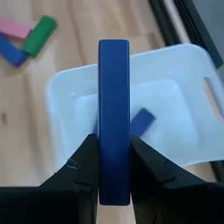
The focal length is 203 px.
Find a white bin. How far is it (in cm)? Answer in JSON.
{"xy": [172, 68], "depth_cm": 28.0}
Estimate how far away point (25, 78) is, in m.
0.326
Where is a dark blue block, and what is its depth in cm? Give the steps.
Pixel: (114, 118)
Endpoints: (113, 39), (113, 205)
Span in the image = 205 - 39 = 166 px
Actual span ≈ 7.4 cm
Depth = focal length * actual span / span in the image = 203 * 7.4 / 166 = 9.0 cm
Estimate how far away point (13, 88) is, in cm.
32.1
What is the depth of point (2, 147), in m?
0.296
